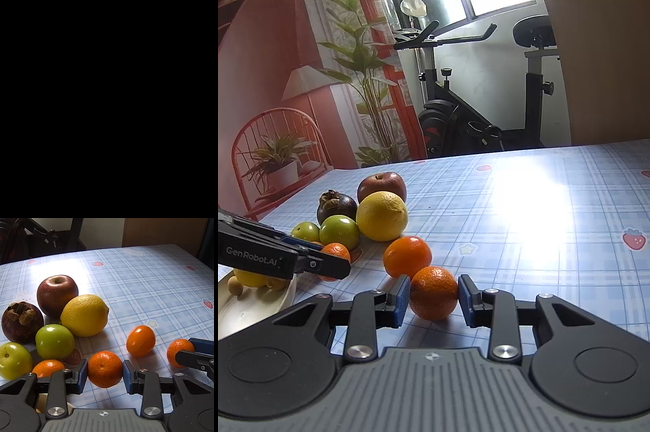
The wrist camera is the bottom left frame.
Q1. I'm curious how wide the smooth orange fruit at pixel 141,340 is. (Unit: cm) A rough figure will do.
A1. 4 centimetres

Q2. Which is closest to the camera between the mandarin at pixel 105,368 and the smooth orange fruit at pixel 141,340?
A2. the mandarin

